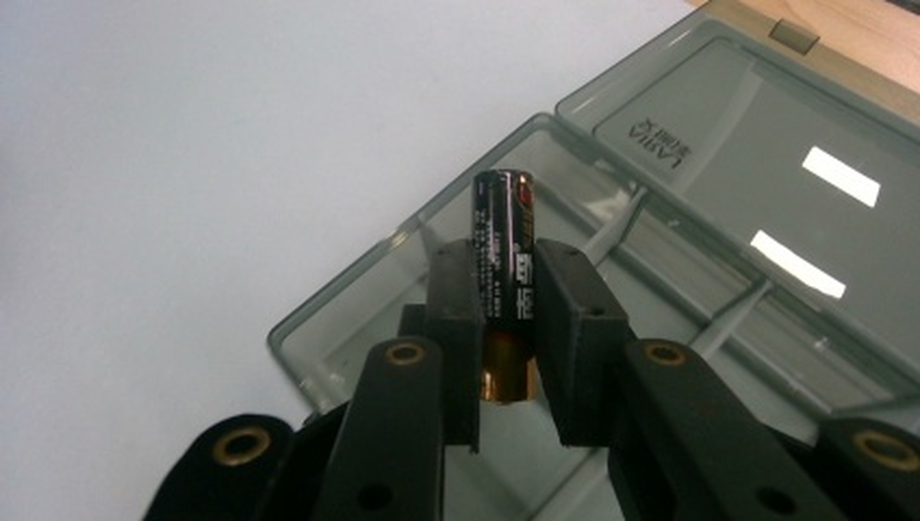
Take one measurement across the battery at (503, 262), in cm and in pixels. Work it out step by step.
True size ≈ 5.0 cm
Opposite edges: (502, 170), (505, 402)
Apparent size = √((505 - 502)² + (402 - 170)²) = 232 px
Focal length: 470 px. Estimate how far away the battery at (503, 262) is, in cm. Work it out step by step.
Depth = focal length × true size / apparent size = 470 × 5.0 / 232 = 10.1 cm
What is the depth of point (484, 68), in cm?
24.6
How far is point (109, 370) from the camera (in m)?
0.192
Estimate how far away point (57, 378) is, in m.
0.192
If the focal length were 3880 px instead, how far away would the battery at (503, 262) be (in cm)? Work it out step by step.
Depth = focal length × true size / apparent size = 3880 × 5.0 / 232 = 83.6 cm
